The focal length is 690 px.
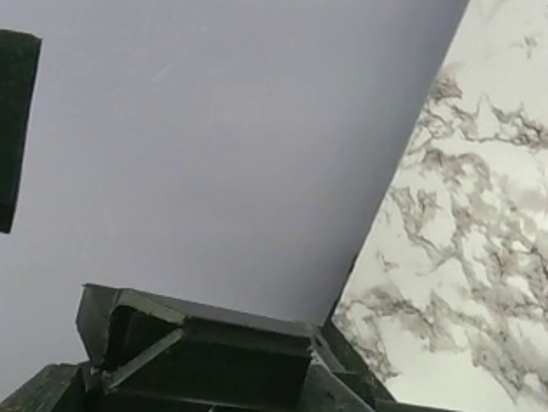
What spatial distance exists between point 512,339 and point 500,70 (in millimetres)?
199

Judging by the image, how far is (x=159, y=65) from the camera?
55.6 centimetres

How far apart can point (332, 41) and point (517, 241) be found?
234 millimetres

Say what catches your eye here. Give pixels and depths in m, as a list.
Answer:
- empty black clip [198,355]: 0.125 m

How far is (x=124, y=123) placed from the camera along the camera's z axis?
0.564 meters

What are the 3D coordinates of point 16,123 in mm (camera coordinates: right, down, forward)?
(-86, -28, 227)

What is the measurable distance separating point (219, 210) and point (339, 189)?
0.381 feet

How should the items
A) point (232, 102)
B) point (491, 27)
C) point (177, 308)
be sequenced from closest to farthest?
1. point (177, 308)
2. point (491, 27)
3. point (232, 102)

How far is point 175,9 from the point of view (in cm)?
54.5

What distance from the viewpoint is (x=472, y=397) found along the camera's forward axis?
0.472 m

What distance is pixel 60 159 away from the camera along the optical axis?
21.90 inches

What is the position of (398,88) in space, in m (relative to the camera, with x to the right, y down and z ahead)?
(0.109, -0.102, 0.634)

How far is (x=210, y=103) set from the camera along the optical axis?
582 millimetres

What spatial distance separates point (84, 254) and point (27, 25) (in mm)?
194

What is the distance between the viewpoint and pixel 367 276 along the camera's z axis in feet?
2.018

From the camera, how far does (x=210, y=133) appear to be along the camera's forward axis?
0.592 metres

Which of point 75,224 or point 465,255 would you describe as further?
point 75,224

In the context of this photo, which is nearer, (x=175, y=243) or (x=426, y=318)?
(x=426, y=318)
